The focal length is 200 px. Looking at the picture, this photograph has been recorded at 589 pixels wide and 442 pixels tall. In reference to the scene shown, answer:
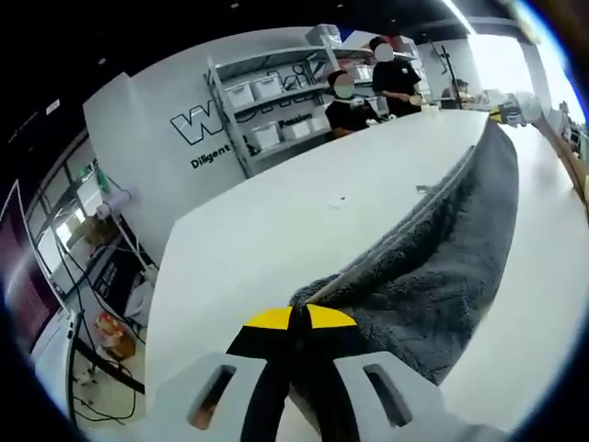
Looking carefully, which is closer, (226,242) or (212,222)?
(226,242)

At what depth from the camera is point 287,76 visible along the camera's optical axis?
228.0 centimetres

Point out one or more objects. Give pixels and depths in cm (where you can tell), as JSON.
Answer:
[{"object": "white table", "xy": [277, 230], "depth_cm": 39.3}, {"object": "fluffy dark grey towel", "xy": [442, 267]}, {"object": "logo", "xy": [207, 120], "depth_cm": 202.3}]

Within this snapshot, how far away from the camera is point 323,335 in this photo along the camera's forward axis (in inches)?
3.03

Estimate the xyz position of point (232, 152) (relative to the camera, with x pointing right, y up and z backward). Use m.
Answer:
(-0.834, 0.875, -2.300)

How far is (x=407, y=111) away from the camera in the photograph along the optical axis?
142.1 cm

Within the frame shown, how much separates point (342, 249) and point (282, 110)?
2.685m

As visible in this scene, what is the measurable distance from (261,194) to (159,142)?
2.111m

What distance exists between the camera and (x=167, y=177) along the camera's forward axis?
1.954 m

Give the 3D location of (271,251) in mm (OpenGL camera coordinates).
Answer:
(-45, -54, -337)

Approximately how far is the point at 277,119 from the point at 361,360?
2811 mm

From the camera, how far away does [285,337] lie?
7.7 cm

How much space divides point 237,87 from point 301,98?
122.4 cm

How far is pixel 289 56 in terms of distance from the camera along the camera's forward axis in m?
1.854

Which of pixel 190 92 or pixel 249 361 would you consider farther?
pixel 190 92

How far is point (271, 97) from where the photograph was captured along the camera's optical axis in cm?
172.0

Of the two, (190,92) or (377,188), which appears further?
(190,92)

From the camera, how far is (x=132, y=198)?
1.698m
